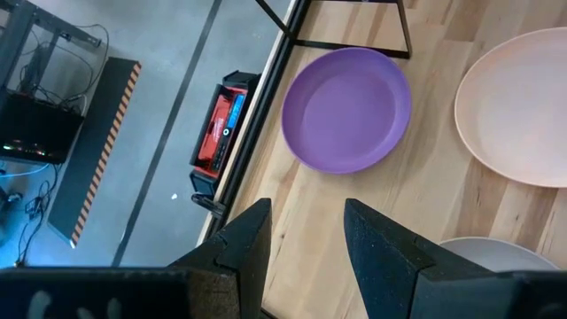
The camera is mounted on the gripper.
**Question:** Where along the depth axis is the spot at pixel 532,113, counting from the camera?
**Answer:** Around 13.4 in.

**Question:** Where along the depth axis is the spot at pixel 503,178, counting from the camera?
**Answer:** Around 13.5 in.

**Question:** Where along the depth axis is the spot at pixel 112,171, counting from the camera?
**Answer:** Around 83.1 in.

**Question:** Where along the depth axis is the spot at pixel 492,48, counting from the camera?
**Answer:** Around 14.7 in.

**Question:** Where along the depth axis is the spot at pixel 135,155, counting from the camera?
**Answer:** Around 80.0 in.

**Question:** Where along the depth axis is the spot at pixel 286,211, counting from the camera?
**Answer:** Around 18.3 in.

